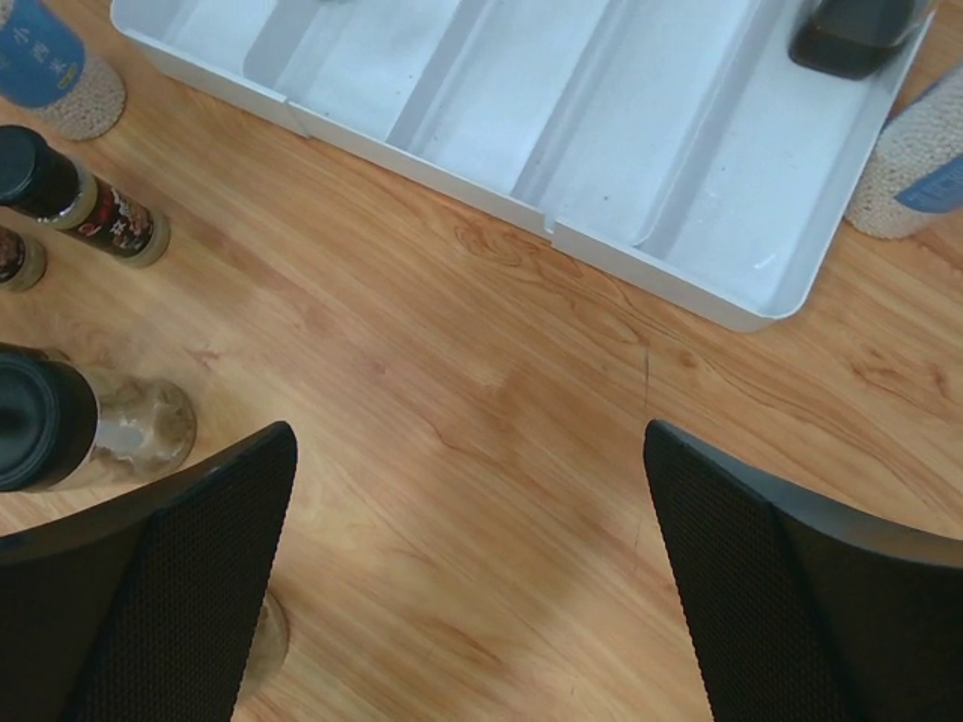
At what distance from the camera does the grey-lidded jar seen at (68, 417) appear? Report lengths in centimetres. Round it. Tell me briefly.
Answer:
It's roughly 25 cm from the lens.
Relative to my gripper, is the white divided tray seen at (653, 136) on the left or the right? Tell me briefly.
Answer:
The answer is right.
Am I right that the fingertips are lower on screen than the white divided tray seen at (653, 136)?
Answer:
Yes.
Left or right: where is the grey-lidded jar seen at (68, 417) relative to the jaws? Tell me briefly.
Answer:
The answer is left.
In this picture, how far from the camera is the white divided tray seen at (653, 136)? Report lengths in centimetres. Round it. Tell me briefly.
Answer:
36 cm.
